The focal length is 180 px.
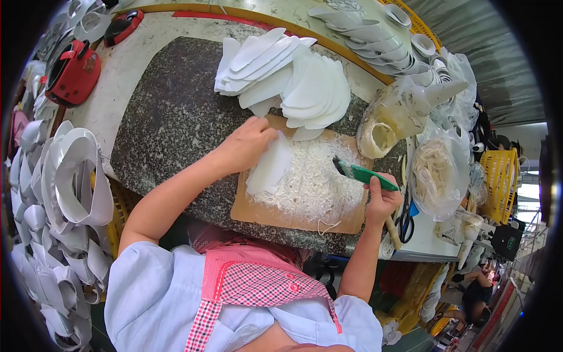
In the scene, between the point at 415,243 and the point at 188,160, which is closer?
the point at 188,160

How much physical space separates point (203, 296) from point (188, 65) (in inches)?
16.47

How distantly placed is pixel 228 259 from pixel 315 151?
257 mm

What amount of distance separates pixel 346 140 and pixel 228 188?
26.8cm

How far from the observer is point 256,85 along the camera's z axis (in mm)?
291

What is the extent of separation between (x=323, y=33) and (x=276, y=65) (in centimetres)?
23.3

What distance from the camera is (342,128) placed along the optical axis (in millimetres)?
374

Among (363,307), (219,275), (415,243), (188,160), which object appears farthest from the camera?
(415,243)

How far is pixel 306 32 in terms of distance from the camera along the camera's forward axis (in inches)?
13.69

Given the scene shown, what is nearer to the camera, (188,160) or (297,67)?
(297,67)

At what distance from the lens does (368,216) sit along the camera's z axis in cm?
28.5

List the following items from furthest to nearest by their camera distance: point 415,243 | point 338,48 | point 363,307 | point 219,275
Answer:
point 415,243
point 338,48
point 363,307
point 219,275

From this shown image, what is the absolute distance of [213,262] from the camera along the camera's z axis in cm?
23.1

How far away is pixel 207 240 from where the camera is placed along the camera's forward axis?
15.64 inches

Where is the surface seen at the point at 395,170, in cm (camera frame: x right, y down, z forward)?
(31.8, -2.9, 41.4)

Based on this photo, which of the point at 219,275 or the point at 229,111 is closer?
the point at 219,275

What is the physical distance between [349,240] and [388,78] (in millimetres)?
488

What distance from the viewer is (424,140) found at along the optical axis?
1.309ft

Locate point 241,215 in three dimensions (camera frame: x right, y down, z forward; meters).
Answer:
(-0.069, 0.066, 0.338)

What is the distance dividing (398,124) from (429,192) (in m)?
0.236

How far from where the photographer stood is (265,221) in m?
0.347

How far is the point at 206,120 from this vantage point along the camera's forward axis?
319 millimetres

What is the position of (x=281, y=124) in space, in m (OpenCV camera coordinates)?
(0.006, -0.111, 0.342)
